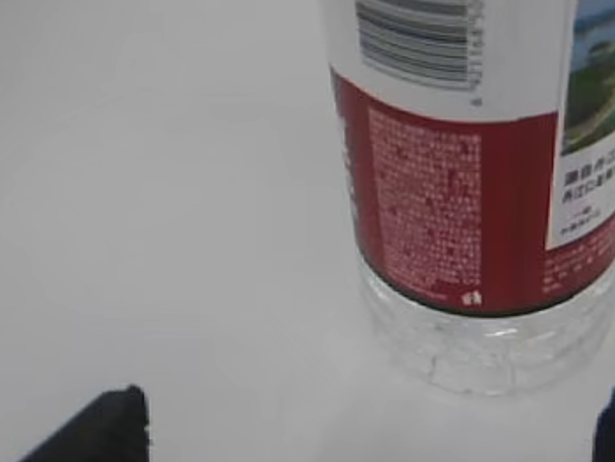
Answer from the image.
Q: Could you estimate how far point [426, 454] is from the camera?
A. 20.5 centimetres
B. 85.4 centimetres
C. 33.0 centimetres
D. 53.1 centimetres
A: A
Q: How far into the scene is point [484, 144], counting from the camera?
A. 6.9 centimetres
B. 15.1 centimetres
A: B
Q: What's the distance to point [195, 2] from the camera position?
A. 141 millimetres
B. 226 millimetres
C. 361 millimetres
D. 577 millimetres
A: C
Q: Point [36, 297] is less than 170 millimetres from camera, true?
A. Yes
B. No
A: B
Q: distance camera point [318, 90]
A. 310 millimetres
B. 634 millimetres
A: A
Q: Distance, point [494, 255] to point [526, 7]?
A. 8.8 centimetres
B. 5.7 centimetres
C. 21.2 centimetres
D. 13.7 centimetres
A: B
